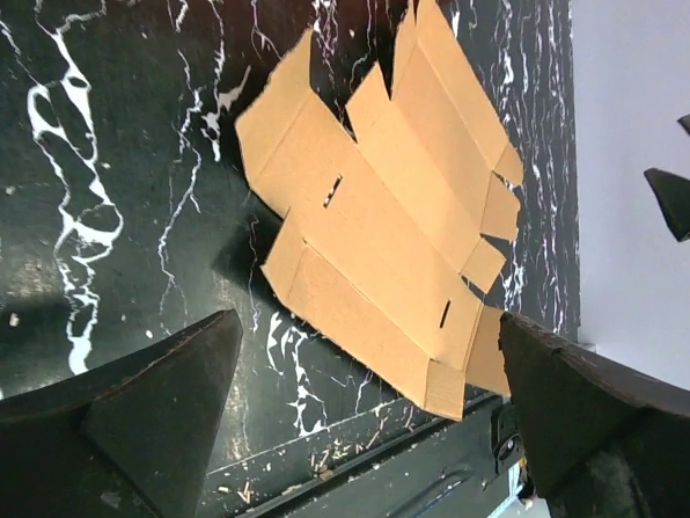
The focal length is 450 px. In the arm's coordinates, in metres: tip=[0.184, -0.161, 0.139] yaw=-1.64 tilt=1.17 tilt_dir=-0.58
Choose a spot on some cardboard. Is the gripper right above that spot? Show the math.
Cardboard: at (387, 210)
Spot straight below the gripper: (178, 306)
Error right in the image ≈ 0.168 m
Error up in the image ≈ 0.075 m
Image right, in the arm's axes = (cos(yaw), sin(yaw)) = (cos(-1.64), sin(-1.64)) = (-0.069, -0.998)
Image up, in the arm's axes = (-sin(yaw), cos(yaw)) = (0.998, -0.069)
Move = error right × image right + error up × image up = 0.168 × (-0.069, -0.998) + 0.075 × (0.998, -0.069) = (0.063, -0.173) m
Goal = tip + move = (0.184, -0.161) + (0.063, -0.173) = (0.247, -0.334) m
Length of the move = √(0.063² + (-0.173)²) = 0.184 m
Lined up (within 0.02 m)? 0.184 ≥ 0.02, so no
